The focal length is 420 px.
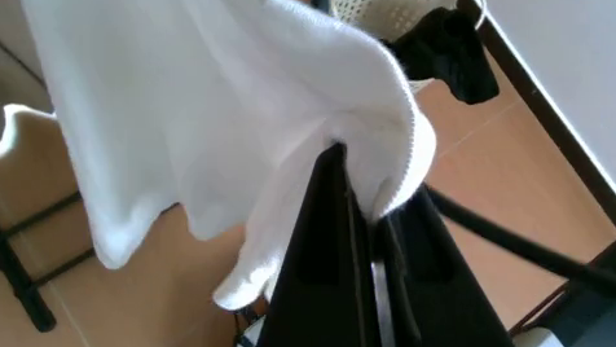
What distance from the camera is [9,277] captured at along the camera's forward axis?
1143mm

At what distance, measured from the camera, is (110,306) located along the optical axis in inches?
47.04

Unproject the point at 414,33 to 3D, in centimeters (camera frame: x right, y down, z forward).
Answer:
(32.3, -42.5, 126.1)

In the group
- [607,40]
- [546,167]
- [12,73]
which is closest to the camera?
[12,73]

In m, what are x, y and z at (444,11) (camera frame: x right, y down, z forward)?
(0.383, -0.456, 1.165)

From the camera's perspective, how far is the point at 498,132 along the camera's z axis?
1534mm

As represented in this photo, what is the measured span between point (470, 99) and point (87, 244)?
116.6 cm

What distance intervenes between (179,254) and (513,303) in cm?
107.9

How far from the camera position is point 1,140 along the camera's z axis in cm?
124.3

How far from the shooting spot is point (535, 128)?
1.560 meters

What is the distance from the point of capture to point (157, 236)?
1258 mm

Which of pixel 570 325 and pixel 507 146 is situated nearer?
pixel 570 325

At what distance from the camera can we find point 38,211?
1220 mm

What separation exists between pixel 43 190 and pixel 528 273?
5.055 ft

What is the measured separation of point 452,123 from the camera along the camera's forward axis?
151.7cm

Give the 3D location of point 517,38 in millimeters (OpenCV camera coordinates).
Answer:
(749, -486, 1475)

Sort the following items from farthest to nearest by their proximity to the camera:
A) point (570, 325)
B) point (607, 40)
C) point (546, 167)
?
point (546, 167), point (607, 40), point (570, 325)

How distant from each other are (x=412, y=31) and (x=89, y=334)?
1270mm

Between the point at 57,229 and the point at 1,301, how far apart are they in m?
0.222

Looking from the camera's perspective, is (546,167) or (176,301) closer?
(176,301)

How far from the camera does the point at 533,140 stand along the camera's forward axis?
60.87 inches

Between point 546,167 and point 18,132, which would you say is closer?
point 18,132

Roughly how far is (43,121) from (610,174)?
1.856m
